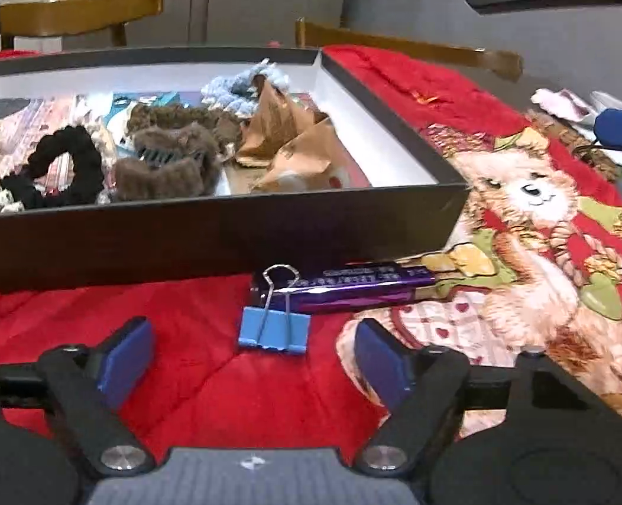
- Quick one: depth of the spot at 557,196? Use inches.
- 11.9 in.
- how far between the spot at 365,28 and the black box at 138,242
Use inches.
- 57.1 in.
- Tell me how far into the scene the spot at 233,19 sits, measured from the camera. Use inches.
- 48.3 in.
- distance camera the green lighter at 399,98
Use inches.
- I can't tell, because I don't see any green lighter.
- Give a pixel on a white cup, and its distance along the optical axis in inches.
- I can't answer that: there isn't a white cup in the photo.
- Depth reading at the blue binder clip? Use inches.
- 6.7 in.
